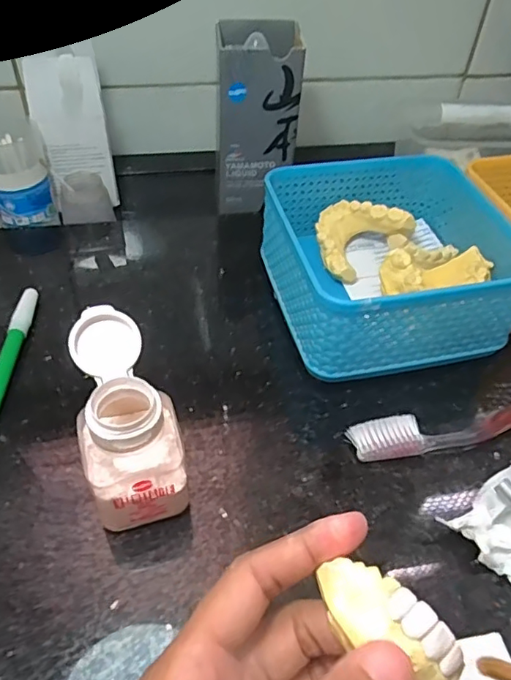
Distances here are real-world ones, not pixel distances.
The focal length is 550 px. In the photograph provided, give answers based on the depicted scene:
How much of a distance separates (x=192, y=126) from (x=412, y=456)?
0.355 meters

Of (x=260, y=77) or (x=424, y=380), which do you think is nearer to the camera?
(x=424, y=380)

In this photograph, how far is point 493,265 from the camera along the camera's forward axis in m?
0.328

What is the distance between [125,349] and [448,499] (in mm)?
167

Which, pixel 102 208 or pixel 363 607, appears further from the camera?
pixel 102 208

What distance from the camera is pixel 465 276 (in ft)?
1.061

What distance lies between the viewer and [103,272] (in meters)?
0.369

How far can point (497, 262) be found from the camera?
12.86 inches

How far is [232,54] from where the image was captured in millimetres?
338

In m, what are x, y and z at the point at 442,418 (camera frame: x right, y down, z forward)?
(0.102, 0.043, 0.297)

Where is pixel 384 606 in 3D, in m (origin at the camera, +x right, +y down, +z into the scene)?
(0.039, 0.080, 0.164)

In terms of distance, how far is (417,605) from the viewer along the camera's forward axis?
16.1 centimetres

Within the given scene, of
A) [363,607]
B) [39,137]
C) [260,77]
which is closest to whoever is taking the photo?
[363,607]

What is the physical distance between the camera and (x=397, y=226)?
13.87 inches

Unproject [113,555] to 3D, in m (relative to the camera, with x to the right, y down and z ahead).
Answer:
(-0.062, 0.095, 0.240)

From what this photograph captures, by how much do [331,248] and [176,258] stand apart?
0.358ft

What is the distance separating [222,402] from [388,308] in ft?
0.334

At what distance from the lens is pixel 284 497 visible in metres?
0.264

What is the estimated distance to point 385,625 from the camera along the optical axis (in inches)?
6.32

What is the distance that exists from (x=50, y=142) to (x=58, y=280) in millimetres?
109

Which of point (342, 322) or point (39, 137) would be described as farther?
point (39, 137)

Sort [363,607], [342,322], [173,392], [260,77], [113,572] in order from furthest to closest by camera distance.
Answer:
[260,77] → [173,392] → [342,322] → [113,572] → [363,607]

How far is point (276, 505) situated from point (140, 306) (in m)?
0.158
